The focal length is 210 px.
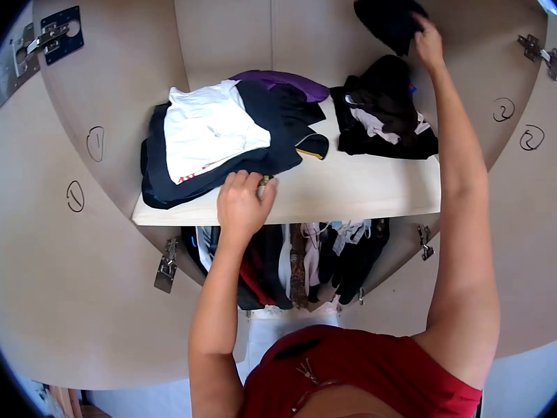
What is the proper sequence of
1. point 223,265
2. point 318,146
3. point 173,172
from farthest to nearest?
point 318,146
point 173,172
point 223,265

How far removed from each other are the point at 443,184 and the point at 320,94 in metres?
0.51

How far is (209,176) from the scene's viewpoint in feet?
1.27

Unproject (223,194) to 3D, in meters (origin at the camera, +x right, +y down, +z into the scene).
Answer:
(-0.093, -0.024, 0.351)

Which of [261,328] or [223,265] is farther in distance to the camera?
[261,328]

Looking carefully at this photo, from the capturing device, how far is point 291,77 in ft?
2.01

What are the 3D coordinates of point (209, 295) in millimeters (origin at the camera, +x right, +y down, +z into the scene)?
(-117, 145, 326)

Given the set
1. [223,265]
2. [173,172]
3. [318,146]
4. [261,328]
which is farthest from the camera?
[261,328]

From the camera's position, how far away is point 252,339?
4.993ft

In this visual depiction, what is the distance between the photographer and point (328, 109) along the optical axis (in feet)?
1.98

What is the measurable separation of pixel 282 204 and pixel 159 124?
360 millimetres

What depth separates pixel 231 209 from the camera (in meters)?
0.34

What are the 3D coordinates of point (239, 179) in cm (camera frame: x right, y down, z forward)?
(-6.8, -5.0, 36.0)

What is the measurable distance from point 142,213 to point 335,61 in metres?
0.77

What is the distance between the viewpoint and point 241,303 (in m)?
0.99

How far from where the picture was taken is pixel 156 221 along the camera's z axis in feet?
1.27

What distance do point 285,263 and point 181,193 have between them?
443mm

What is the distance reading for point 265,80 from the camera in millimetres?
574

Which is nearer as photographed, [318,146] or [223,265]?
[223,265]

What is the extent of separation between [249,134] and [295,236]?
0.38m

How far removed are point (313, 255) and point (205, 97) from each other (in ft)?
1.93

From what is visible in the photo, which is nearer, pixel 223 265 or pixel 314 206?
pixel 223 265

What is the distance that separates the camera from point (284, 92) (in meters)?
0.54
